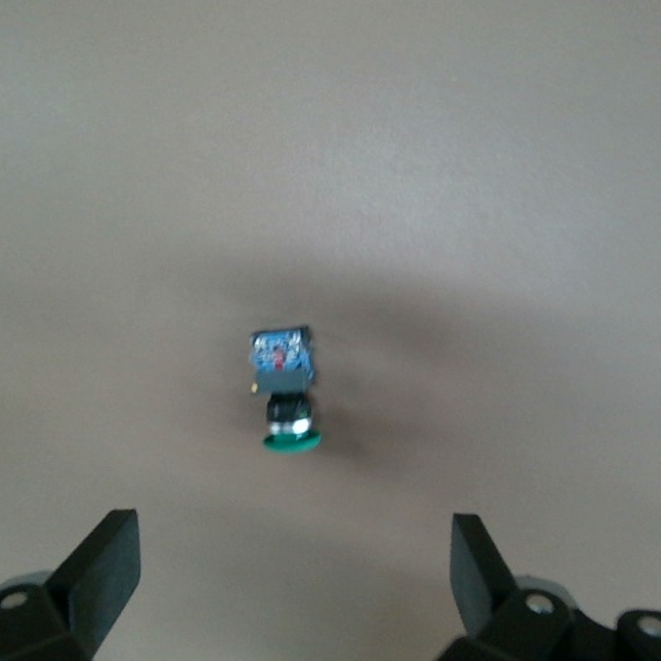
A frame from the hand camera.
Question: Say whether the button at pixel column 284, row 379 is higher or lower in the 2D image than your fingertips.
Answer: The button at pixel column 284, row 379 is higher in the 2D image.

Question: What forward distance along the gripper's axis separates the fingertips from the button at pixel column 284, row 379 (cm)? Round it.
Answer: 18 cm.

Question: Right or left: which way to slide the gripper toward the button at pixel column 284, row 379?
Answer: Should be left.

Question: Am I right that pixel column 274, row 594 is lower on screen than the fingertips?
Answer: Yes.

